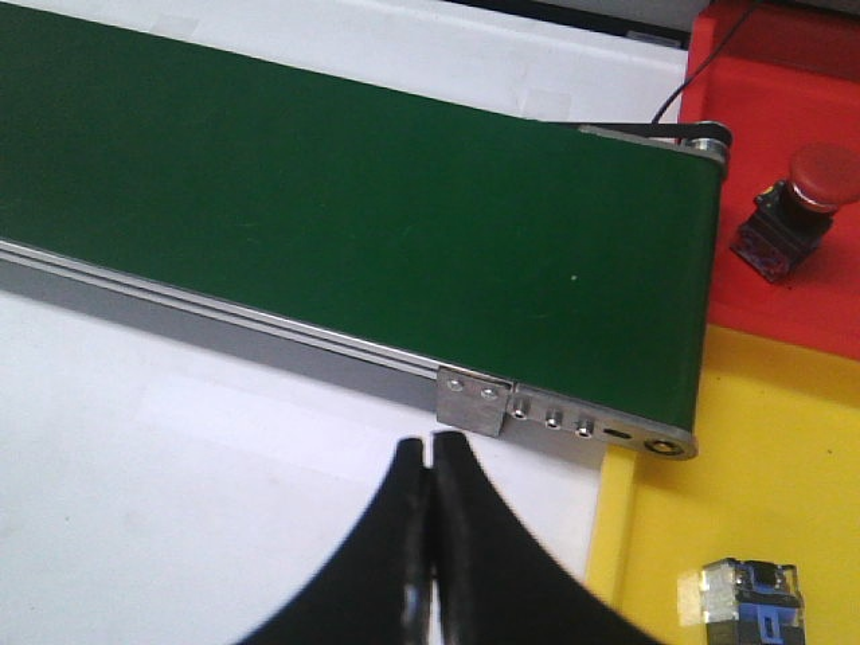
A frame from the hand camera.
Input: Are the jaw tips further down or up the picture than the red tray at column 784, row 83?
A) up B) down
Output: B
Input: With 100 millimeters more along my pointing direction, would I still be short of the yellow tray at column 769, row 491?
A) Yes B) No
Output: A
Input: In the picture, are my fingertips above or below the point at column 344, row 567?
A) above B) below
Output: A
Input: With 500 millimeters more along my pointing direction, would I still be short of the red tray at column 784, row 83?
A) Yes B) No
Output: B
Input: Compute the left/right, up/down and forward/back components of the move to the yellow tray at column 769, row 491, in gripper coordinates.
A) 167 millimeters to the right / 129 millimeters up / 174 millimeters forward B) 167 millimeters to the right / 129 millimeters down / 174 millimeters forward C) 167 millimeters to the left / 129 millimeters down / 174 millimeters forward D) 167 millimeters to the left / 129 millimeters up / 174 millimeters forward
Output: B
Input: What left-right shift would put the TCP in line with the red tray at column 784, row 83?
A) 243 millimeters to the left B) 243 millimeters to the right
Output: B
